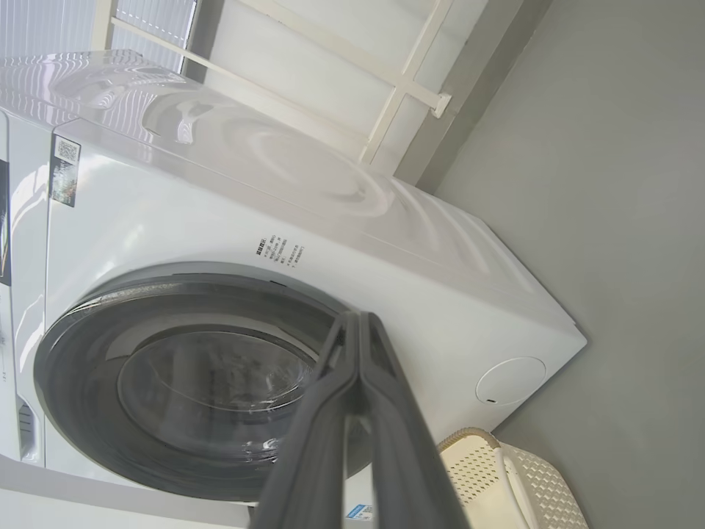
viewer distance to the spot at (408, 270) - 41.2 centimetres
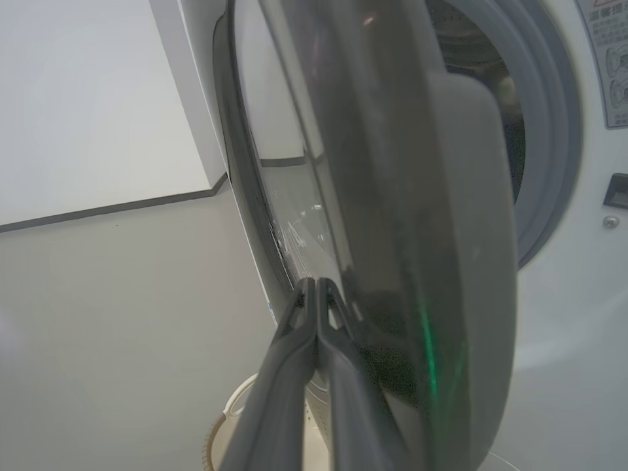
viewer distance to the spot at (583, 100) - 19.0 centimetres
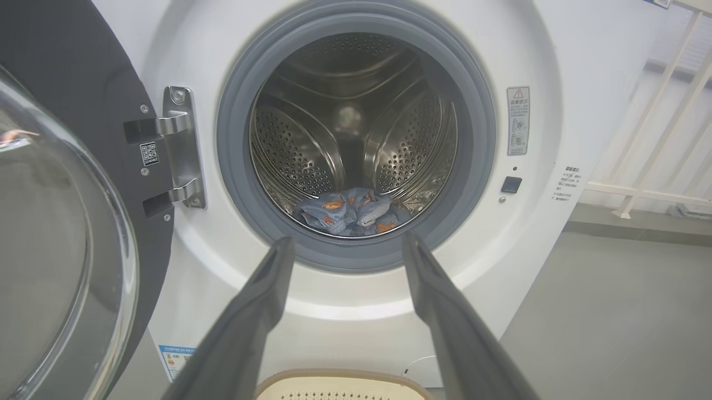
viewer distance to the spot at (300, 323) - 41.2 centimetres
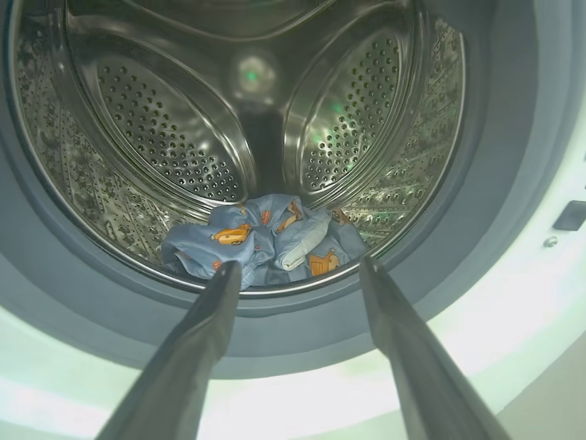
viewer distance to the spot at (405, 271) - 23.2 centimetres
